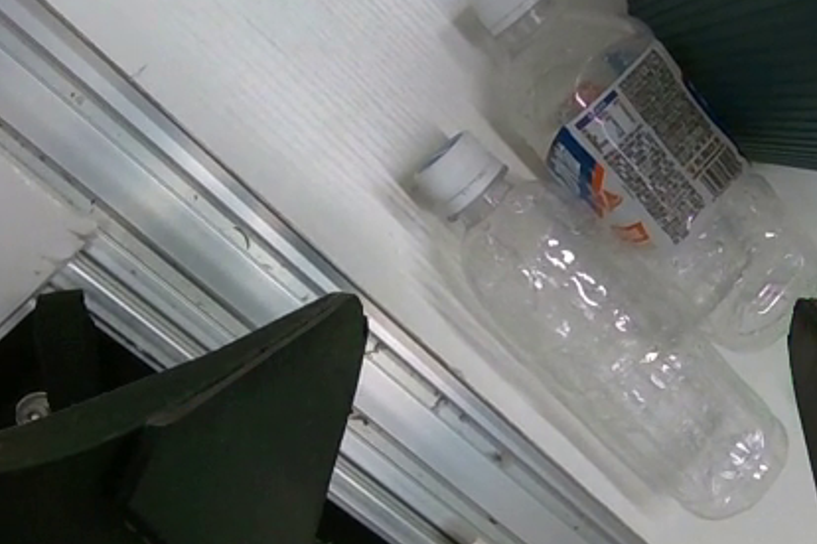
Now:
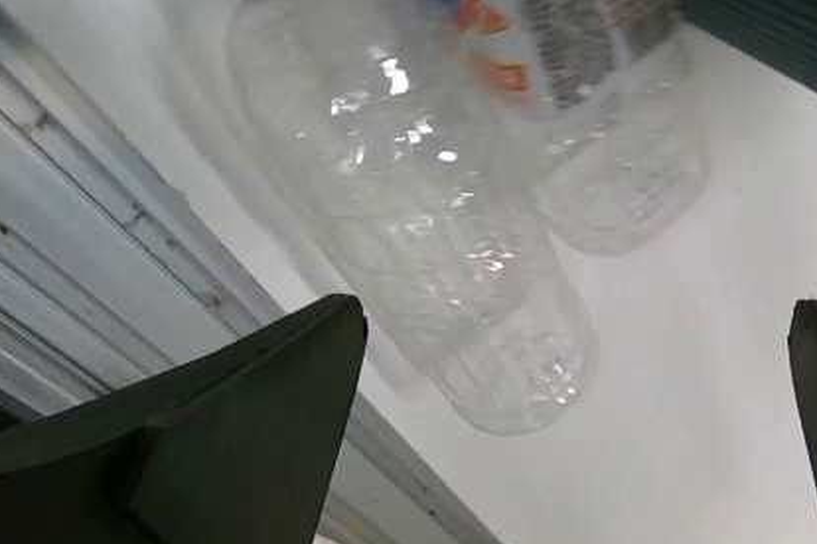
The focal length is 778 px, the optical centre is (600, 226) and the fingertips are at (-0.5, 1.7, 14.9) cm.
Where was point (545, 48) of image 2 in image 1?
[649, 205]
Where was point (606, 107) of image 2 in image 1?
[709, 234]
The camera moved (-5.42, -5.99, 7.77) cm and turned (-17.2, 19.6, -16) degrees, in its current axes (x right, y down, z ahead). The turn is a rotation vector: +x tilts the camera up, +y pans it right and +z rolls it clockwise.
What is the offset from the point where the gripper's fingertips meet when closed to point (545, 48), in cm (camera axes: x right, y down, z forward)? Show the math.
Match in image 1: (649, 205)
Lens distortion: small
With the camera's turn undone = (649, 205) rotated by (17.2, -19.6, 16) degrees = (413, -66)
Parallax in x = 413 − 545 = -132 px
Pixels from centre = 413 − 600 = -187 px
Depth = (focal length × move right − pixels from centre × move ahead) ÷ parallax = (778 × (-5.42) − (-187) × 7.77) ÷ (-132) = (-4216.76 − (-1452.99)) ÷ (-132) = -2763.77 ÷ (-132) = 20.9 cm
Right of the camera = (x − centre x) × depth ÷ focal length = (545 − 600) × 20.9 ÷ 778 = -1.5 cm
Down from the camera = (y − centre y) × depth ÷ focal length = (48 − 226) × 20.9 ÷ 778 = -4.8 cm
From the fingertips = (right, down, depth) − fingertips = (-1.5, -4.8, 20.9) − (-0.5, 1.7, 14.9) = (-1.0, -6.5, 6.0) cm
Between the fingers? no
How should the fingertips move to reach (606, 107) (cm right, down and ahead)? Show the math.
Match in image 1: (709, 234)
Lens distortion: small
With the camera's turn undone = (709, 234) rotated by (17.2, -19.6, 16) degrees = (468, -13)
Parallax in x = 468 − 606 = -138 px
Pixels from centre = 468 − 600 = -132 px
Depth = (focal length × move right − pixels from centre × move ahead) ÷ parallax = (778 × (-5.42) − (-132) × 7.77) ÷ (-138) = (-4216.76 − (-1025.64)) ÷ (-138) = -3191.12 ÷ (-138) = 23.1 cm
Right of the camera = (x − centre x) × depth ÷ focal length = (606 − 600) × 23.1 ÷ 778 = 0.2 cm
Down from the camera = (y − centre y) × depth ÷ focal length = (107 − 226) × 23.1 ÷ 778 = -3.5 cm
From the fingertips = (right, down, depth) − fingertips = (0.2, -3.5, 23.1) − (-0.5, 1.7, 14.9) = (0.7, -5.2, 8.2) cm
Between the fingers? no
